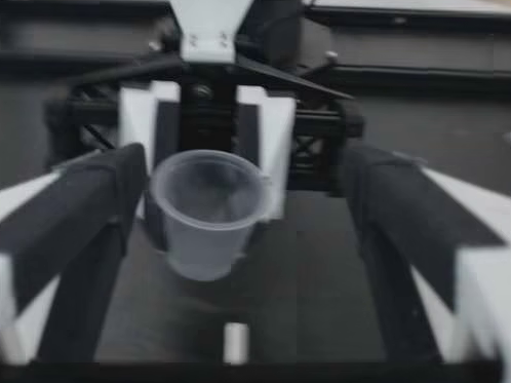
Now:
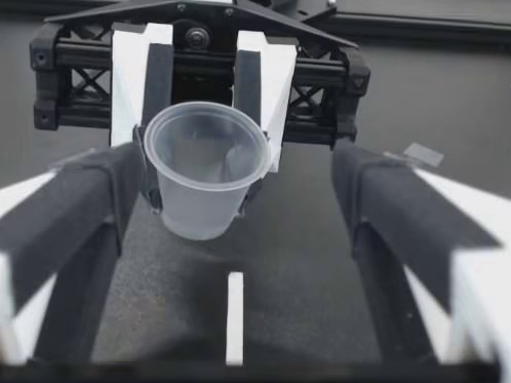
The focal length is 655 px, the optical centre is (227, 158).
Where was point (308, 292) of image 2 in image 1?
[310, 341]
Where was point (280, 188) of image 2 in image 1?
[284, 244]
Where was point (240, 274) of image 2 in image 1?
[244, 325]
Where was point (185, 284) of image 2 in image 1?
[190, 336]
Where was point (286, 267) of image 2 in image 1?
[289, 317]
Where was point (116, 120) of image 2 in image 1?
hidden
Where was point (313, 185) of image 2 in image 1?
[314, 235]
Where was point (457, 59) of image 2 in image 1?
[455, 107]
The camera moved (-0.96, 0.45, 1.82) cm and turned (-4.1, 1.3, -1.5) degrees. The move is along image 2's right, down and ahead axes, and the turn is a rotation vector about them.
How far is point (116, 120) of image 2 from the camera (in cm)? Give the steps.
In image 1: hidden, so can't triangulate
Depth by eye ≈ 28.4 cm
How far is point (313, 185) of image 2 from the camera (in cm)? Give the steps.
In image 1: (314, 235)
Lens distortion: small
With the camera's turn undone = (314, 235) rotated by (4.1, -1.3, 1.5) degrees = (297, 190)
Shift in x = 297 - 313 = -16 px
Pixels from centre = 297 - 227 = 70 px
Depth = (focal length · move right - pixels from centre · move ahead) / shift = (655 · (-0.96) - 70 · 1.82) / (-16) = (-628.8 - 127.4) / (-16) = -756.2 / (-16) = 47.3 cm
